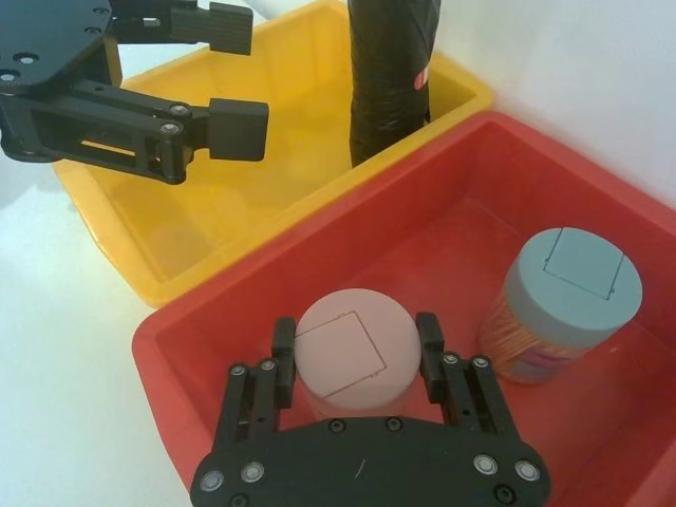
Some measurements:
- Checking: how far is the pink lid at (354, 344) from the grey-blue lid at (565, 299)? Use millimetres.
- 87 mm
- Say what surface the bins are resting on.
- The bins are resting on a plain white surface.
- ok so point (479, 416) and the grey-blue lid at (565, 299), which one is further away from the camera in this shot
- The grey-blue lid at (565, 299)
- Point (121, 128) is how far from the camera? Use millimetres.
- 118 mm
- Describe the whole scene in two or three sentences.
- Two plastic bins, one yellow and one red, sit side by side next to a pale wall. The red bin holds two round containers, one with a pale pink lid between the black gripper's fingers and one with a grey-blue lid, while a black wrapped object stands in the yellow bin. Another black gripper reaches in from the upper left.
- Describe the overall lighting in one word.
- Bright
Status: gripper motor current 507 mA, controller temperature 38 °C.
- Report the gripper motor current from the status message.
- The gripper motor current is 507 mA.
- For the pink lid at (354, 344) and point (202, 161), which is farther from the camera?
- Point (202, 161)
